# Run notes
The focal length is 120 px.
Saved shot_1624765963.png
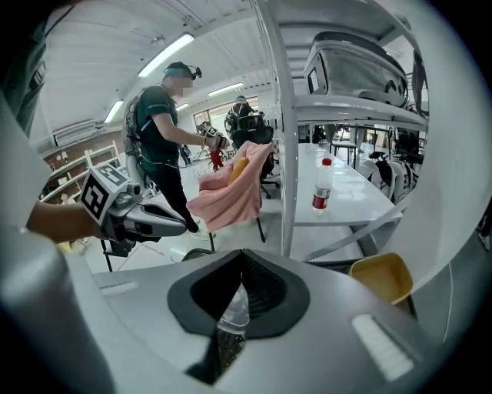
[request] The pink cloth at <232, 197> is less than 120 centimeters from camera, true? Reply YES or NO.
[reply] YES
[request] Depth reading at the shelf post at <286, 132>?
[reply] 24.2 centimeters
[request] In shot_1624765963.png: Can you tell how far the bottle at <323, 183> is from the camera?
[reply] 35.5 centimeters
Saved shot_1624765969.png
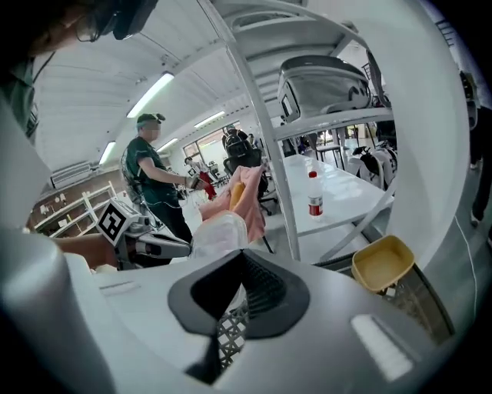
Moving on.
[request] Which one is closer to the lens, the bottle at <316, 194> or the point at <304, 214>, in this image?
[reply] the bottle at <316, 194>
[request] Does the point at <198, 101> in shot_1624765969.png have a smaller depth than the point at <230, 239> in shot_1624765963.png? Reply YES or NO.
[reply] NO
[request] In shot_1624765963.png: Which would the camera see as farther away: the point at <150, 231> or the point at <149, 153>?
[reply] the point at <149, 153>
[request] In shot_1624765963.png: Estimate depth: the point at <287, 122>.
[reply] 23.1 centimeters
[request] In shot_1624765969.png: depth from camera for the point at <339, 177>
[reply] 70.6 centimeters
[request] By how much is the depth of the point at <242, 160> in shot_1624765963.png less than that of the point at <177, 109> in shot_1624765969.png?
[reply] 156.0 centimeters
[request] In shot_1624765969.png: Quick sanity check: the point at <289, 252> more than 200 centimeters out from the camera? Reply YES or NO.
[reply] NO
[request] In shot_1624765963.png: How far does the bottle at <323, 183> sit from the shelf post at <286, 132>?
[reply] 23.3 centimeters
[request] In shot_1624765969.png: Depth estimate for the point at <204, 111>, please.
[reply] 316.0 centimeters
